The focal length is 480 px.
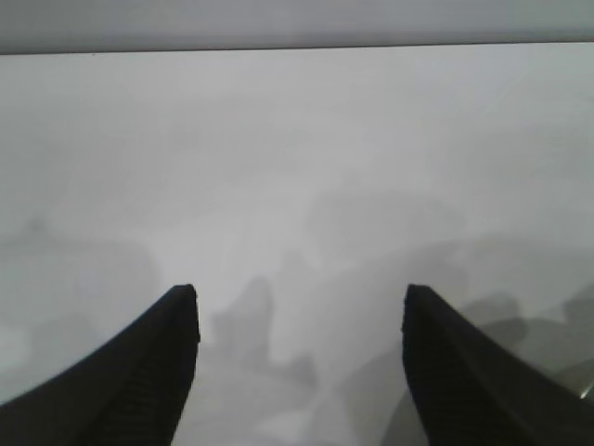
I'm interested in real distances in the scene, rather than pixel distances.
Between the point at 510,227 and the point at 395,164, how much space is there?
0.089 metres

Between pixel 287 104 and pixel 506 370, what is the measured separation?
0.765 ft

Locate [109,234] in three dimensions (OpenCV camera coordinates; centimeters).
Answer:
(-9.7, 1.2, 24.3)

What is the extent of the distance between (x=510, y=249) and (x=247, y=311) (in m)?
0.177

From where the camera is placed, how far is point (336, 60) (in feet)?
1.021

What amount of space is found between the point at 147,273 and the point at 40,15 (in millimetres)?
140

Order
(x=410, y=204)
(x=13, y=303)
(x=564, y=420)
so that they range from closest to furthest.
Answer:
(x=564, y=420) → (x=13, y=303) → (x=410, y=204)

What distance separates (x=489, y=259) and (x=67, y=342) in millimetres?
244

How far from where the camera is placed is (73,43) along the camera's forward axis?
0.267 metres

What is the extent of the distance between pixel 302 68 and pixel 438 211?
0.125m

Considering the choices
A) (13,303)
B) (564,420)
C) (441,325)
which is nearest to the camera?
(564,420)

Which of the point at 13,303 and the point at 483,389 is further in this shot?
the point at 13,303

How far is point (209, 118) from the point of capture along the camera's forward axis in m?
0.275

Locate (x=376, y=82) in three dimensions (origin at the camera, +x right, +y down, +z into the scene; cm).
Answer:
(4.8, -8.5, 31.6)

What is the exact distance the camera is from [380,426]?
10.18 inches

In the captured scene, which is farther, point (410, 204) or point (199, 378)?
point (410, 204)

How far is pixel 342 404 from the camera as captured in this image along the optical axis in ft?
0.839

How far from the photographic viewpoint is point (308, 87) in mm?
300

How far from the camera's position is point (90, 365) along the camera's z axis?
0.083 m

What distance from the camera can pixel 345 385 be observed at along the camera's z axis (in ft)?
0.848

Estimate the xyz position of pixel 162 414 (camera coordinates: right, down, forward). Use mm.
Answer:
(-28, 41, 96)

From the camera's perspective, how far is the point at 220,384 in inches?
9.45

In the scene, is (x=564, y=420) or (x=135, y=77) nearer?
(x=564, y=420)
